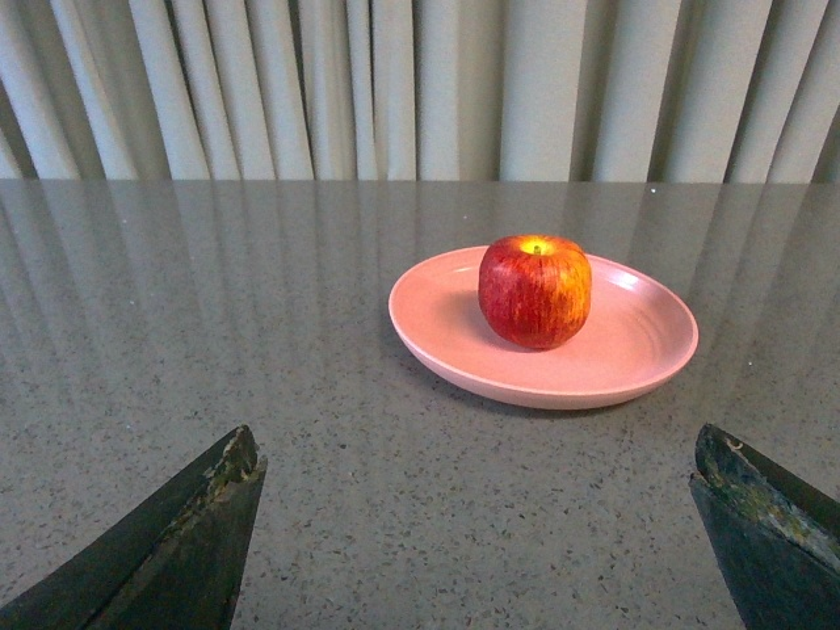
how much to nudge the hand left or right for the plate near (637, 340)
right by 132mm
How far ahead of the fingertips is the apple, measured along the gripper's pointing direction?
191mm
Figure out whether the apple lies left or right of the hand.
right
Tell me how much farther the gripper must advance to line up with the plate.
208mm
